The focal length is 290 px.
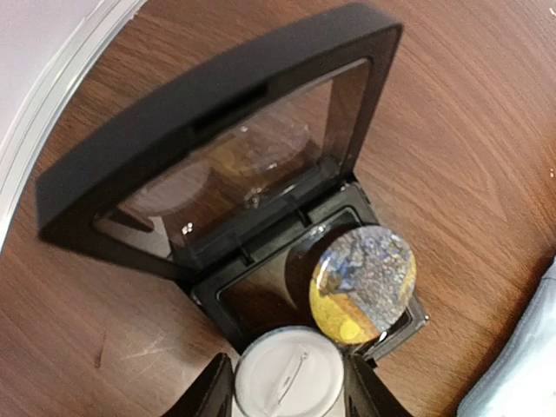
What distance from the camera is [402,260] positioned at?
9.5 centimetres

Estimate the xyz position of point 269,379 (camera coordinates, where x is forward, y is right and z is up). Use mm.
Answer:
(86, -5, -53)

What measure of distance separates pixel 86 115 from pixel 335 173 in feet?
0.324

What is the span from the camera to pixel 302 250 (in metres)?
0.098

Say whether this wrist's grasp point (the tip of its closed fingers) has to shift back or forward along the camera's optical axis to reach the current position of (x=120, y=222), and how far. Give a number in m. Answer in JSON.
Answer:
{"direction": "back", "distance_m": 0.050}

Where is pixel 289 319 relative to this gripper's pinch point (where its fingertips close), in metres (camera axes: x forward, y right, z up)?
(0.010, 0.001, 0.015)

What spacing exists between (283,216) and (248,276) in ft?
0.077

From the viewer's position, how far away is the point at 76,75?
0.091m

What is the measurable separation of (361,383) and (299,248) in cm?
4.8

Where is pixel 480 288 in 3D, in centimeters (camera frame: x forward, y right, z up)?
(12.5, 10.1, -3.7)

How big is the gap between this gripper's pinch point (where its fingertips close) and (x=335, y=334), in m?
0.021

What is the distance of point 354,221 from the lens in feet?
0.327

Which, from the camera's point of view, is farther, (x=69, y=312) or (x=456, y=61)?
(x=456, y=61)

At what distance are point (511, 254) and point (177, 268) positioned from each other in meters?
0.164

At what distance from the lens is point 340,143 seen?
7.3 centimetres

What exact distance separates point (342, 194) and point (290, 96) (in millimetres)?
59

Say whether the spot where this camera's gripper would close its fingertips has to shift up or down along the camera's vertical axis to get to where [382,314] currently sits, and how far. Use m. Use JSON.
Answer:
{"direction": "up", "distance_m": 0.019}

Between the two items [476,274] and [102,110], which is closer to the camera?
[102,110]

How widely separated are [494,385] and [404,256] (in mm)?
111

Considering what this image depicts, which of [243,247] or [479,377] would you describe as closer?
[243,247]

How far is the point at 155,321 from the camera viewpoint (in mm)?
102

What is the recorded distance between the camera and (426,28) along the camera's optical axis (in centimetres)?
11.3

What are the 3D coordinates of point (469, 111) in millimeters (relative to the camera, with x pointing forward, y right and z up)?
(118, 91, 52)

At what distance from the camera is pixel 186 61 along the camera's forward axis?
0.098 metres

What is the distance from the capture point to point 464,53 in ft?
0.383
